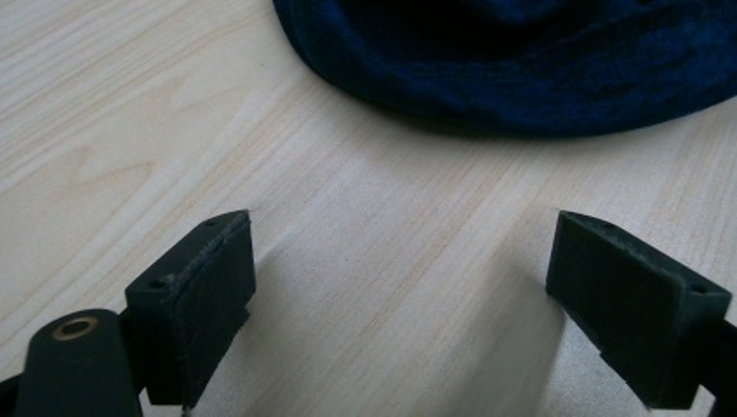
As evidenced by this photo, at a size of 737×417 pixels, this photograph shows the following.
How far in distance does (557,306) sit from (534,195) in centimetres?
3.5

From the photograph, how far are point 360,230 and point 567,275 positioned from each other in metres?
0.056

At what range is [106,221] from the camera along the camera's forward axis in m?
0.114

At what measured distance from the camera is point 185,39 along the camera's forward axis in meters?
0.148

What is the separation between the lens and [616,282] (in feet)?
0.237

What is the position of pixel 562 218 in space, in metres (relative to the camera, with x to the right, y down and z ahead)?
(0.045, 0.002, 0.087)

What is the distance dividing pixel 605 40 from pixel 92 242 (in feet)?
0.577

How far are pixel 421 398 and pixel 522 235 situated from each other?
5.5 cm

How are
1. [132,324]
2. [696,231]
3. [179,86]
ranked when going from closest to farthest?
[132,324] < [696,231] < [179,86]

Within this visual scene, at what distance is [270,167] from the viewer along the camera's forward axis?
0.405ft

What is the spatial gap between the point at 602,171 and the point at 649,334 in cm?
7.4

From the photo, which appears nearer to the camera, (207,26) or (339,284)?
(339,284)

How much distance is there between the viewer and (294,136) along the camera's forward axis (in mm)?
129

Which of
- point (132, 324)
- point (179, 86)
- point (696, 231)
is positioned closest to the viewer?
point (132, 324)

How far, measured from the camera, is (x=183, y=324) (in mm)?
62

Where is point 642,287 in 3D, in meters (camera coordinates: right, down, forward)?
(0.049, 0.014, 0.066)

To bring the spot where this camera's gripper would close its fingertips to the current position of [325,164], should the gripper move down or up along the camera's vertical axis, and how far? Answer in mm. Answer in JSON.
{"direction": "up", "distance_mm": 22}

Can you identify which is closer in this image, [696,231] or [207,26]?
[696,231]

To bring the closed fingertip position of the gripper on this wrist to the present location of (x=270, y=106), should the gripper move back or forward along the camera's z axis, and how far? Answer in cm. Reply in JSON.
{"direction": "forward", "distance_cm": 2.1}

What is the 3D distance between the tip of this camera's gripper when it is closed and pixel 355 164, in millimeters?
28

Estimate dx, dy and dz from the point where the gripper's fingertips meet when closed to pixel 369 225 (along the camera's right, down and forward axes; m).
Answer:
(-0.009, -0.003, 0.001)

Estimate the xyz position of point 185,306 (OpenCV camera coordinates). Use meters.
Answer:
(-0.030, 0.016, 0.062)

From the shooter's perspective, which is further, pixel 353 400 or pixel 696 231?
pixel 696 231

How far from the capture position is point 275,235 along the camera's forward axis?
11.3 centimetres

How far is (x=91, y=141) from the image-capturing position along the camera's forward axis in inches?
5.00

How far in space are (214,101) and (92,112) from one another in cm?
4.3

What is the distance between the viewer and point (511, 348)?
10.0cm
